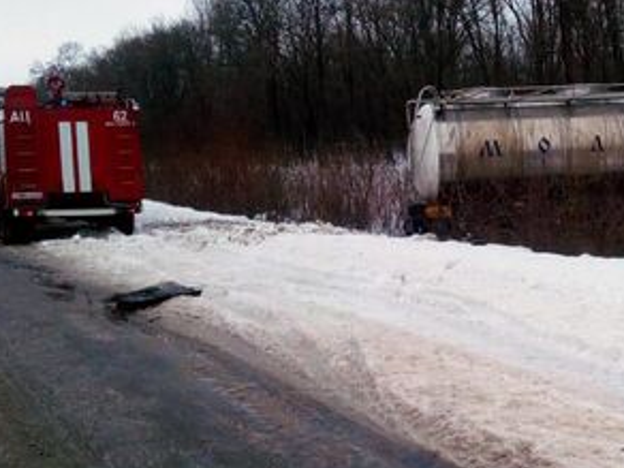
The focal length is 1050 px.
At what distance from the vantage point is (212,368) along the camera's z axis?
8711 millimetres

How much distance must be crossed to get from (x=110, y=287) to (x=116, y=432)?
7804mm

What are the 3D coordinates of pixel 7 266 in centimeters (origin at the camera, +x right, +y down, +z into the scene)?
(-502, 55, 1817)

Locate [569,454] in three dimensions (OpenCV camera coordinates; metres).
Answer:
(1.44, 1.23, 5.74)

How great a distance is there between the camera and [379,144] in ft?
81.8

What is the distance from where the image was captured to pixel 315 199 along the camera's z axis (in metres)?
24.3

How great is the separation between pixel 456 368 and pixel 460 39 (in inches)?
2401

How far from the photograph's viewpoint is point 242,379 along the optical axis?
8.25 meters

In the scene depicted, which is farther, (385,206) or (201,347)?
(385,206)

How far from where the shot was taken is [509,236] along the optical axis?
17.3 m

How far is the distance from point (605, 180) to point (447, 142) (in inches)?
113

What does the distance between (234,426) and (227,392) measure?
964mm

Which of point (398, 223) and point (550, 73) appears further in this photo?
point (550, 73)

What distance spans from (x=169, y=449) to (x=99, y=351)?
3.54 metres

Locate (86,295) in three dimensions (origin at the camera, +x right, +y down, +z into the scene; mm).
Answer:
(-2853, 800, 13827)

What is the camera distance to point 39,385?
27.6 feet

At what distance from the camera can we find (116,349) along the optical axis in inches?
388

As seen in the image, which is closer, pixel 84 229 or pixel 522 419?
pixel 522 419

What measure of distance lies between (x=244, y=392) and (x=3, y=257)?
13.1 metres

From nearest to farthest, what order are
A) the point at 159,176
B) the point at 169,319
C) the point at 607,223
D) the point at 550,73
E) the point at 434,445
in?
the point at 434,445
the point at 169,319
the point at 607,223
the point at 159,176
the point at 550,73

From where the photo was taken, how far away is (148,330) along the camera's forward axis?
10833 millimetres

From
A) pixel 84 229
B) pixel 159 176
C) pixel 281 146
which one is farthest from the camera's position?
pixel 159 176

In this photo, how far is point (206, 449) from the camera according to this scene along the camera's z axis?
6.37m
